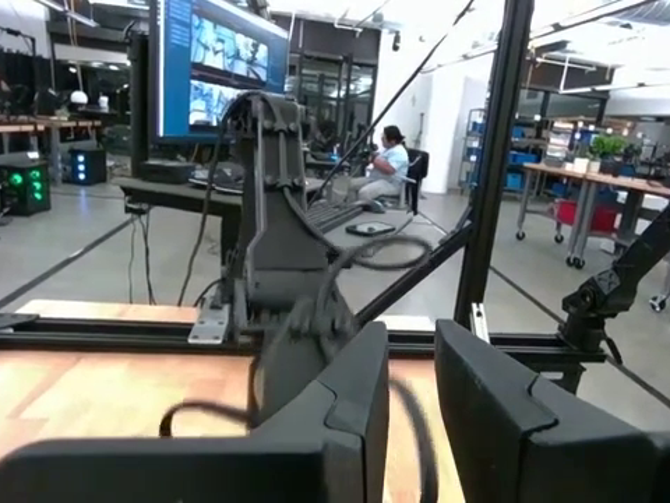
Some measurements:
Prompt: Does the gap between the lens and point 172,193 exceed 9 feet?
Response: no

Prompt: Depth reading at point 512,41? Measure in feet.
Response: roughly 2.0 feet

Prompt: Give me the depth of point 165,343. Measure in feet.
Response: roughly 2.3 feet

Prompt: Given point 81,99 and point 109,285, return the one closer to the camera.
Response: point 109,285

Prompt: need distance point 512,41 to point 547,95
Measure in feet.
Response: roughly 18.4 feet

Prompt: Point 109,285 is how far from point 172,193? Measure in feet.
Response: roughly 6.5 feet

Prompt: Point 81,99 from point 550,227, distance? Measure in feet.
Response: roughly 19.2 feet

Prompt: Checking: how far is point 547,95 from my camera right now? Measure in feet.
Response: roughly 17.8 feet

